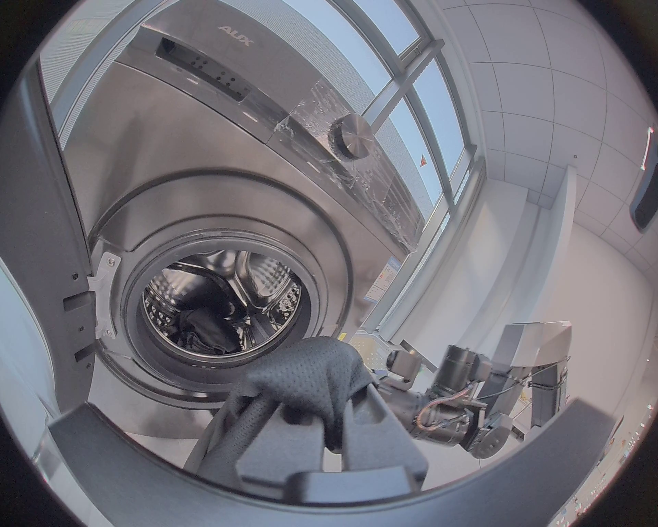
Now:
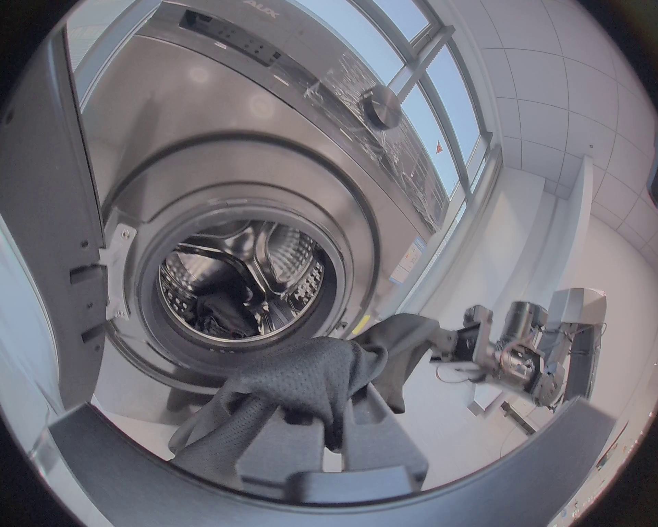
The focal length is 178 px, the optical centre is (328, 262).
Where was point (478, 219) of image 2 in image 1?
[461, 230]
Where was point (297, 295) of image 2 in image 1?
[279, 310]
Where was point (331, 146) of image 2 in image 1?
[301, 179]
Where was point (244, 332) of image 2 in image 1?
[225, 348]
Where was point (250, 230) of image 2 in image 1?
[229, 249]
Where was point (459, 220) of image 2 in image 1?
[442, 231]
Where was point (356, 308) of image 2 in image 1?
[332, 326]
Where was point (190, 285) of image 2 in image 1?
[173, 299]
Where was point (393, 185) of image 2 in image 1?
[364, 211]
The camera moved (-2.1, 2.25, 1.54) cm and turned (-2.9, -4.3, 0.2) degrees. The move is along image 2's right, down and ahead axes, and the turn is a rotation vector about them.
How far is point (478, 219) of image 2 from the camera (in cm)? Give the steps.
In image 1: (461, 230)
Lens distortion: too large to triangulate
Depth: about 183.1 cm
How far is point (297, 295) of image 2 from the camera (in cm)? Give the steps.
In image 1: (279, 310)
Lens distortion: small
With the camera's turn undone = (279, 310) rotated by (2.9, 4.3, -0.2) degrees = (294, 300)
Shift in y = 300 - 295 = 5 px, too small to triangulate
Depth: about 60.2 cm
